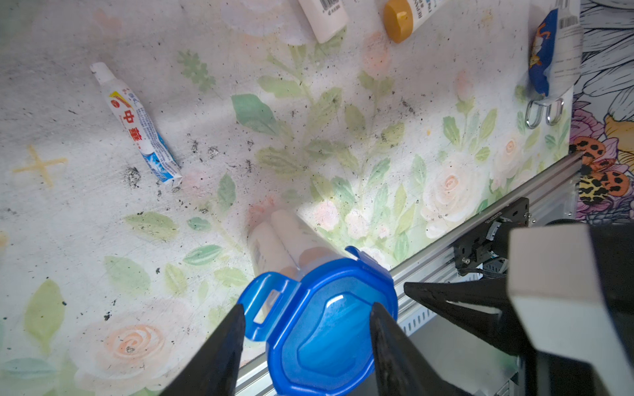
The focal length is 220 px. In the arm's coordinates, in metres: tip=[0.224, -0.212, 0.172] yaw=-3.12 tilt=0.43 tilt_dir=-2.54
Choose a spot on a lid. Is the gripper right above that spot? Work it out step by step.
Lid: pixel (313, 329)
Going straight down, the gripper lands at: (290, 275)
Error right in the image ≈ 0.011 m
Error up in the image ≈ -0.030 m
Image right, in the arm's axes = (cos(yaw), sin(yaw)) = (cos(-3.12), sin(-3.12)) = (-1.000, -0.022)
Image up, in the arm's axes = (-sin(yaw), cos(yaw)) = (0.022, -1.000)
Move = error right * image right + error up * image up = 0.011 * (-1.000, -0.022) + (-0.030) * (0.022, -1.000) = (-0.012, 0.030) m
Goal = tip + move = (0.224, -0.212) + (-0.012, 0.030) = (0.212, -0.182) m
Length of the move = sqrt((-0.012)^2 + 0.030^2) = 0.032 m
Lined up (within 0.02 m)? 0.032 >= 0.02, so no
